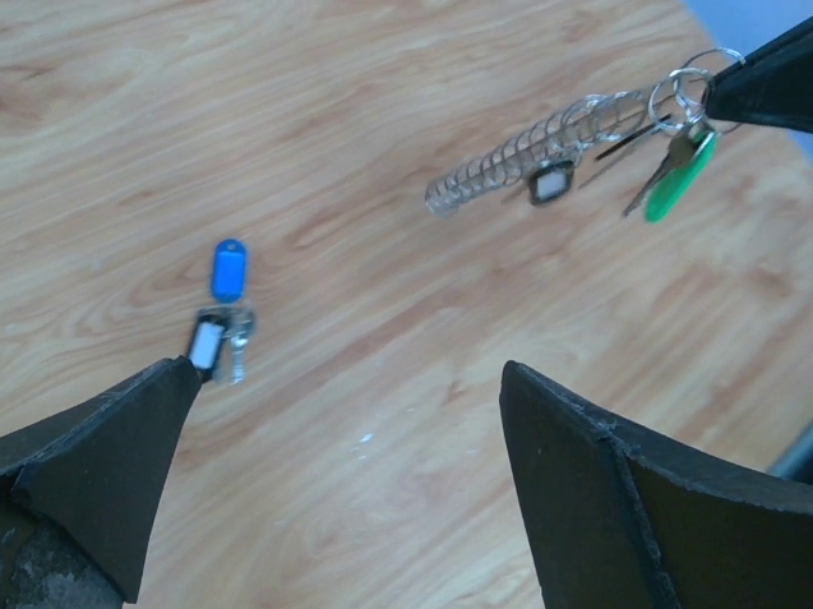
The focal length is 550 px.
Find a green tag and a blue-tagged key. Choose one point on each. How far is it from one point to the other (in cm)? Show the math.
Green tag: at (664, 194), depth: about 24.7 cm
Blue-tagged key: at (229, 263), depth: about 39.1 cm
Offset across the image: about 22.7 cm
Depth offset = 39.1 - 24.7 = 14.4 cm
Straight-line distance = sqrt(offset across the image^2 + depth offset^2) = sqrt(22.7^2 + 14.4^2) = 26.9 cm
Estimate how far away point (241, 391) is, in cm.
37.3
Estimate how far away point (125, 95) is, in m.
0.417
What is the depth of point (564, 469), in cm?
10.6
